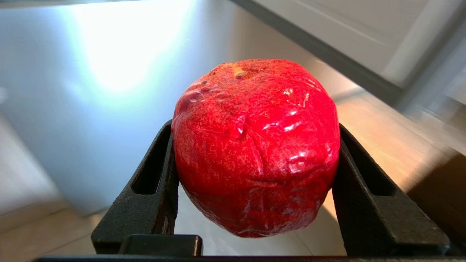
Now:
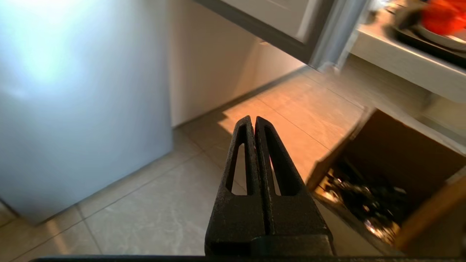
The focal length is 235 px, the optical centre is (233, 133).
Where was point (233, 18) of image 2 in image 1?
[304, 43]
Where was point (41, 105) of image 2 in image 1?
[101, 110]
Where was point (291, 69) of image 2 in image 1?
[345, 89]
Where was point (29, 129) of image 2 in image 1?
[88, 131]
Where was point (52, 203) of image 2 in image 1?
[99, 199]
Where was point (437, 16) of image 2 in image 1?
out of view
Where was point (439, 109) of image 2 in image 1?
out of view
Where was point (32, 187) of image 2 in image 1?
[83, 183]
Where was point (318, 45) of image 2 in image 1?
[413, 88]
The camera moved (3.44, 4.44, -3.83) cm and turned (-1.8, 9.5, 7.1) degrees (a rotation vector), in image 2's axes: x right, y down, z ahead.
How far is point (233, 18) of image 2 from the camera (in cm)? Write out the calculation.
Match in image 1: (304, 43)
Lens distortion: small
Without the rotation = (304, 43) rotated by (1.8, -9.5, -7.1) degrees = (252, 32)
Shift in x = 252 - 233 = 19 px
Pixels from centre = 252 - 233 = 19 px
Depth = (focal length * move right - pixels from centre * move ahead) / shift = (235 * 3.44 - 19 * (-3.83)) / 19 = (808.4 - (-72.77)) / 19 = 881.17 / 19 = 46.4 cm
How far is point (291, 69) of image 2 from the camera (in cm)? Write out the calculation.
Match in image 1: (345, 89)
Lens distortion: small
Without the rotation = (345, 89) rotated by (1.8, -9.5, -7.1) degrees = (295, 74)
Shift in y = 74 - 69 = 5 px, too small to triangulate
Depth by eye ~ 163.9 cm
